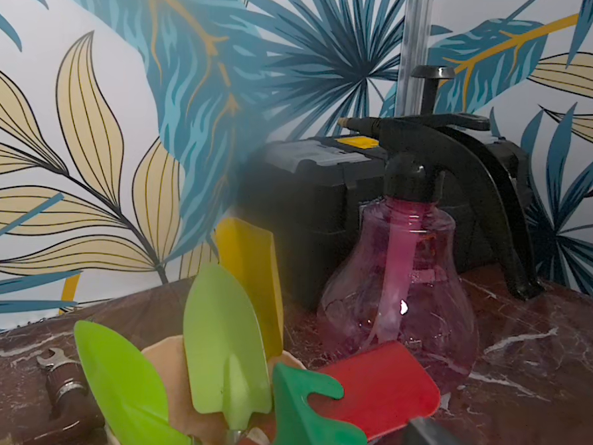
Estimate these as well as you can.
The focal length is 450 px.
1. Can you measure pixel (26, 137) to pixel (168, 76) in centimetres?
approx 21.3 centimeters
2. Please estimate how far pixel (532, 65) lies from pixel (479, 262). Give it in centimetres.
Best guess: 30.1 centimeters.
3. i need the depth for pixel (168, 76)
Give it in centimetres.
Around 60.0 centimeters.
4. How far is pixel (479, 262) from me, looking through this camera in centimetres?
Roughly 80.2 centimeters from the viewpoint.
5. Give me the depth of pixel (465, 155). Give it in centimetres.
40.0 centimeters or so.
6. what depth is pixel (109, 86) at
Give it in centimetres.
54.3 centimeters from the camera.
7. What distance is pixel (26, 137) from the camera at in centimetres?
Estimated at 48.4 centimeters.
